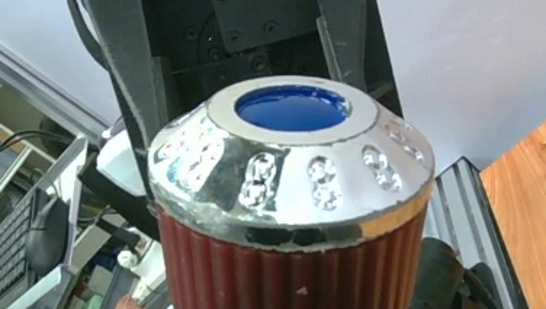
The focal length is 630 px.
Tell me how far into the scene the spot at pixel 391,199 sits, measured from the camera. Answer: about 7.2 centimeters
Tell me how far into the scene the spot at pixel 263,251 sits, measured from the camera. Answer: about 7.1 centimeters
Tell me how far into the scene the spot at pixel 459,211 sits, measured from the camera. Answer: about 75.9 centimeters
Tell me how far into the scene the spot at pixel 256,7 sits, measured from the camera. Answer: about 23.6 centimeters
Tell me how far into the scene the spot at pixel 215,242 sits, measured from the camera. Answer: about 7.3 centimeters
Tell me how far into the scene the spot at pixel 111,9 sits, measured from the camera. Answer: about 22.4 centimeters
